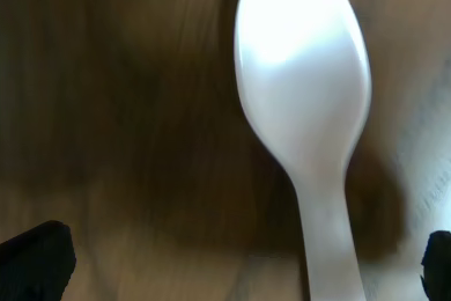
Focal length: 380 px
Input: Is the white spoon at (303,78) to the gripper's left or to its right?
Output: Right
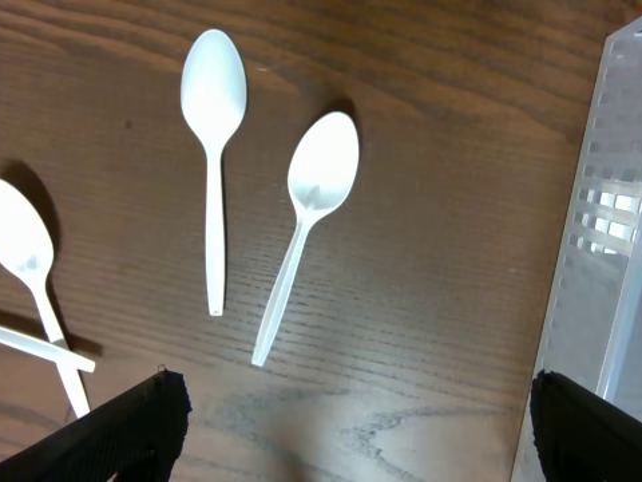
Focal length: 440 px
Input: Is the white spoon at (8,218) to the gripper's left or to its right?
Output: Left
